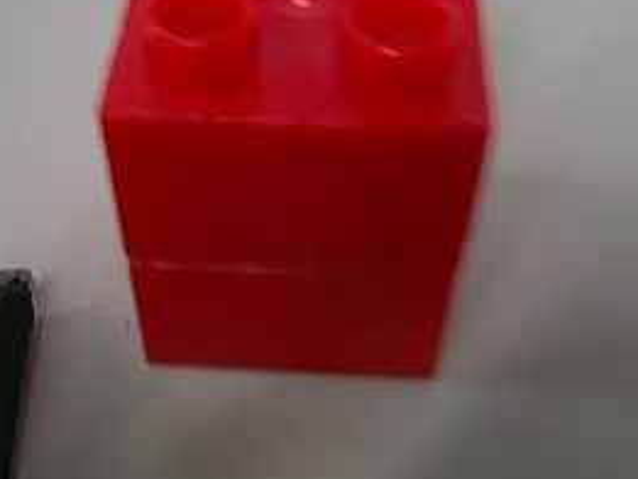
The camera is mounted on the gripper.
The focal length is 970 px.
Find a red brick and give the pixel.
<297, 123>
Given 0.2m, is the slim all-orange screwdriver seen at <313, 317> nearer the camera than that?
This image doesn't seem to have a slim all-orange screwdriver in it.
